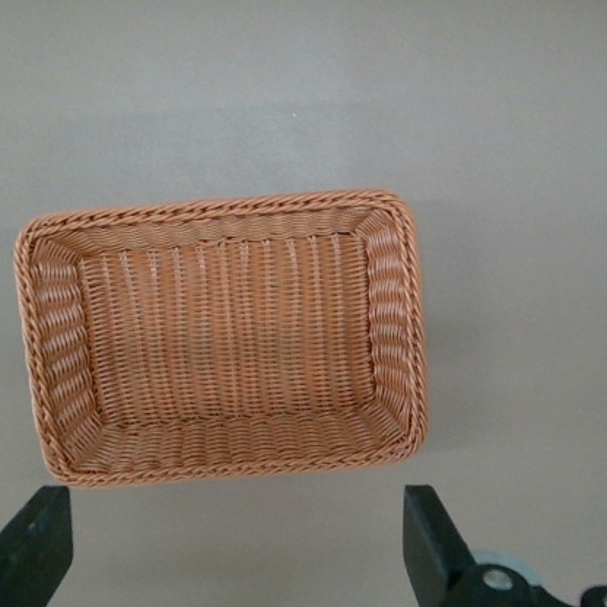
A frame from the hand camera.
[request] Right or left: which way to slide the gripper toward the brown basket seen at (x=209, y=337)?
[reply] Left
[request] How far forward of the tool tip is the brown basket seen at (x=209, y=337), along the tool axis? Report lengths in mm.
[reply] 377 millimeters
